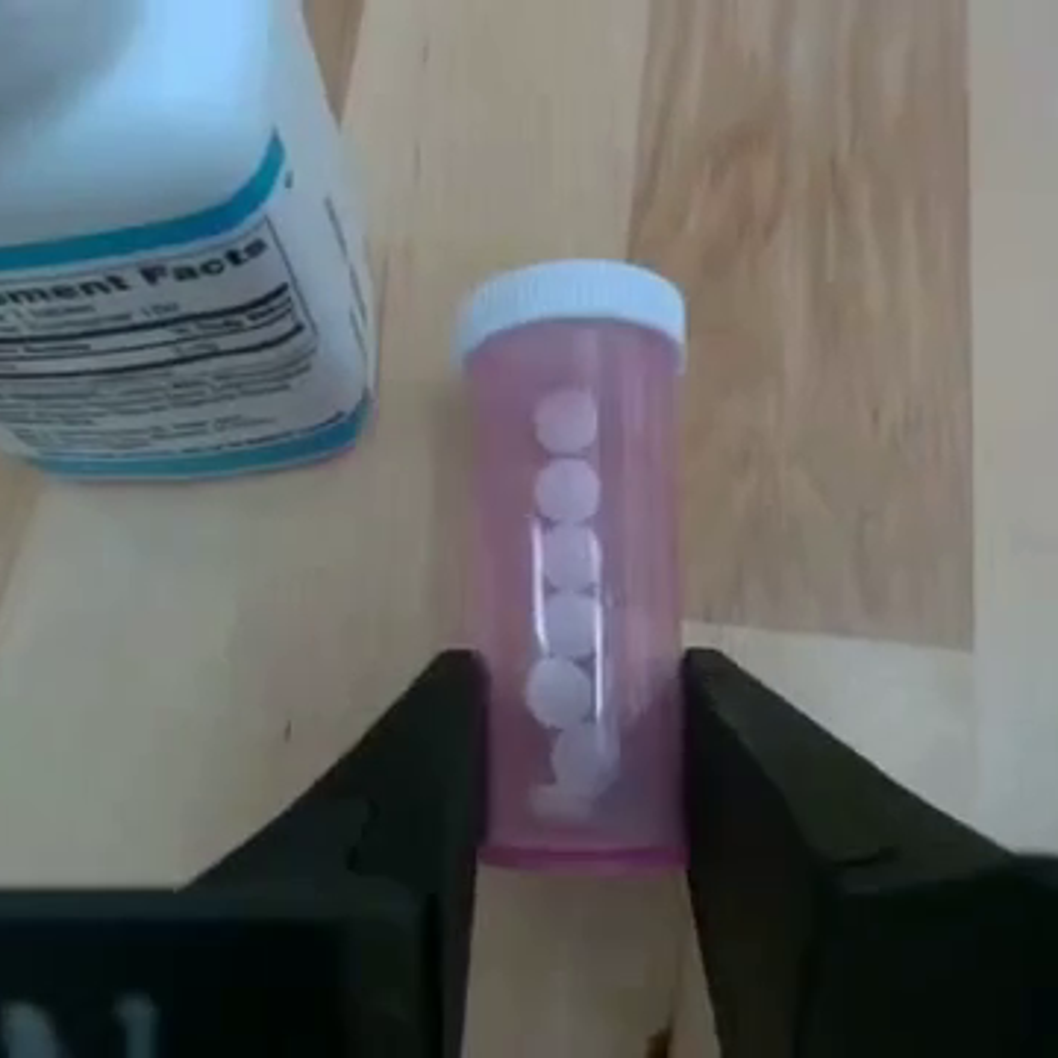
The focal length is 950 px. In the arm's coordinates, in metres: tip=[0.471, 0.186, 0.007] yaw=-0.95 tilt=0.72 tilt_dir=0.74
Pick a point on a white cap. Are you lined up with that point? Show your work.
White cap: pixel (621, 292)
Going straight down, the gripper lands at: (558, 695)
Error right in the picture ~ 0.008 m
Error up in the picture ~ 0.036 m
Picture right, in the arm's axes = (cos(yaw), sin(yaw)) = (cos(-0.95), sin(-0.95)) = (0.582, -0.813)
Picture up, in the arm's axes = (-sin(yaw), cos(yaw)) = (0.813, 0.582)
Move = error right * picture right + error up * picture up = 0.008 * (0.582, -0.813) + 0.036 * (0.813, 0.582) = (0.034, 0.014) m
Goal = tip + move = (0.471, 0.186) + (0.034, 0.014) = (0.505, 0.200) m
Length of the move = sqrt(0.034**2 + 0.014**2) = 0.037 m
Lined up (within 0.02 m)? 0.037 >= 0.02, so no
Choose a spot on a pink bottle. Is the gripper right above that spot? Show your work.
Pink bottle: pixel (568, 342)
Going straight down, the gripper lands at: (558, 695)
Error right in the picture ~ 0.002 m
Error up in the picture ~ 0.032 m
Picture right, in the arm's axes = (cos(yaw), sin(yaw)) = (cos(-0.95), sin(-0.95)) = (0.582, -0.813)
Picture up, in the arm's axes = (-sin(yaw), cos(yaw)) = (0.813, 0.582)
Move = error right * picture right + error up * picture up = 0.002 * (0.582, -0.813) + 0.032 * (0.813, 0.582) = (0.027, 0.017) m
Goal = tip + move = (0.471, 0.186) + (0.027, 0.017) = (0.498, 0.203) m
Length of the move = sqrt(0.027**2 + 0.017**2) = 0.032 m
Lined up (within 0.02 m)? 0.032 >= 0.02, so no
